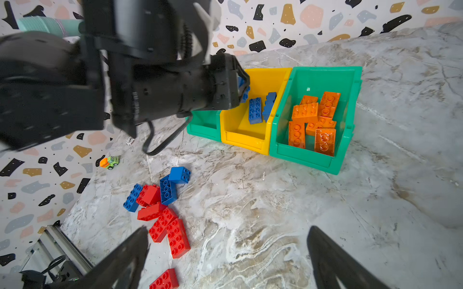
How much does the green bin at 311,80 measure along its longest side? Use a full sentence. The longest measurement of the green bin at 311,80 is around 18.2 centimetres.
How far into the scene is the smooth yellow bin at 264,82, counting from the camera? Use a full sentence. The smooth yellow bin at 264,82 lies at roughly 40.4 centimetres from the camera.
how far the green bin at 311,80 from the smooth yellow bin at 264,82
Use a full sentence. As the crow flies, the green bin at 311,80 to the smooth yellow bin at 264,82 is 10.7 centimetres.
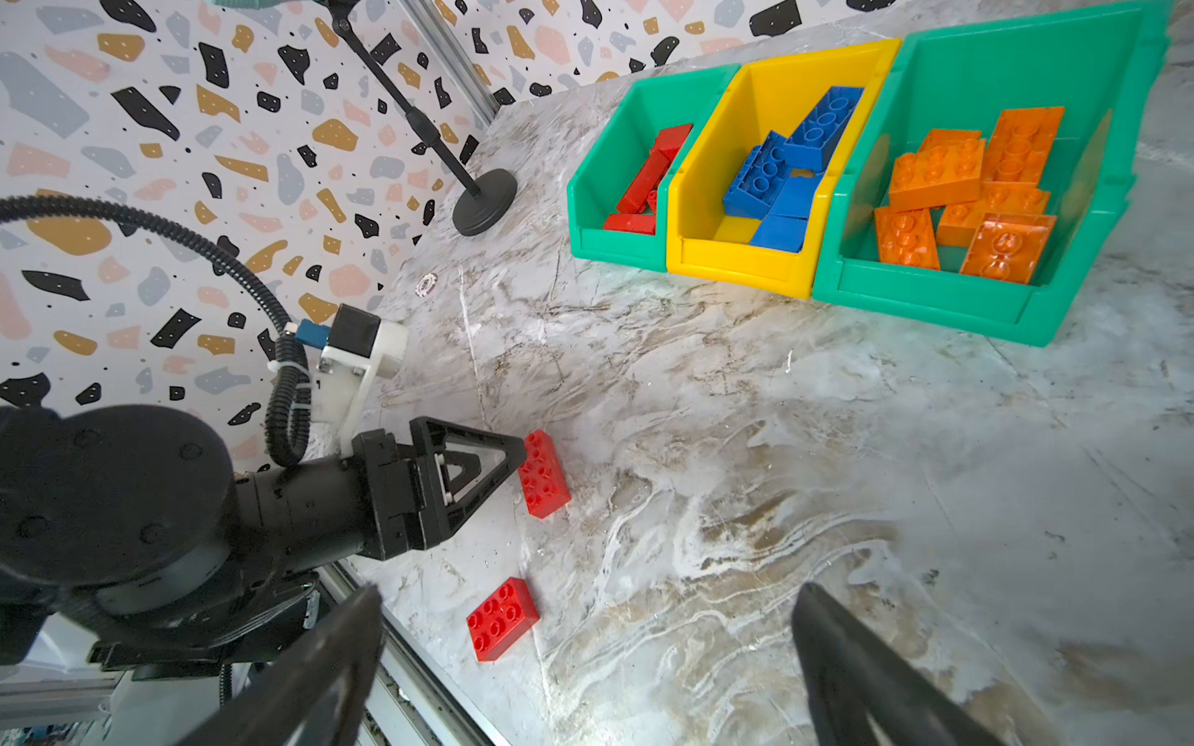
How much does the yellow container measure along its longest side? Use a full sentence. The longest measurement of the yellow container is around 18.4 centimetres.
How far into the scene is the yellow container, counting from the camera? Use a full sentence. The yellow container lies at roughly 36.2 centimetres from the camera.
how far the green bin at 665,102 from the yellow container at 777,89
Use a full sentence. As the crow flies, the green bin at 665,102 to the yellow container at 777,89 is 11.6 centimetres.
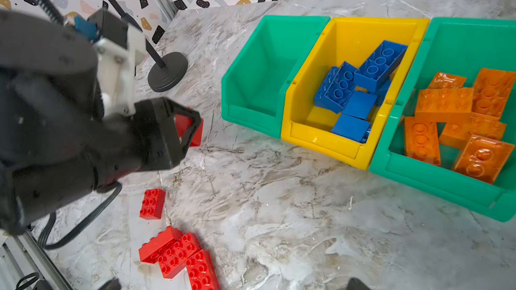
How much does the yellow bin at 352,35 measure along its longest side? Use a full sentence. The longest measurement of the yellow bin at 352,35 is around 18.3 centimetres.
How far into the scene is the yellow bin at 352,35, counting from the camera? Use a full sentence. The yellow bin at 352,35 lies at roughly 33.2 centimetres from the camera.
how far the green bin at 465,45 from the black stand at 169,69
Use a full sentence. As the crow flies, the green bin at 465,45 to the black stand at 169,69 is 53.6 centimetres.
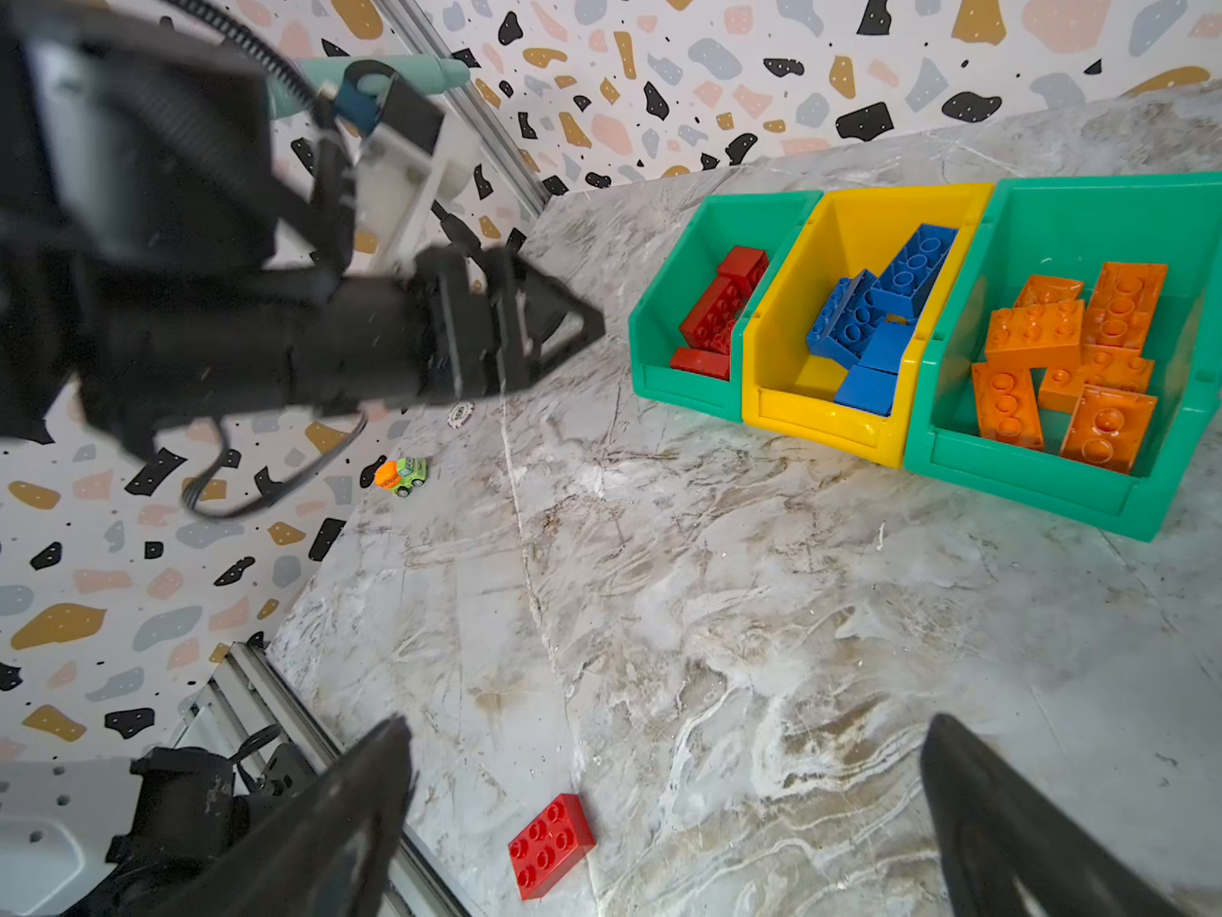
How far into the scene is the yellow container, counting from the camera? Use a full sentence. The yellow container lies at roughly 40.8 centimetres from the camera.
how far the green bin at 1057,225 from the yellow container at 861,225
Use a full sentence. As the crow flies, the green bin at 1057,225 to the yellow container at 861,225 is 12.8 centimetres.
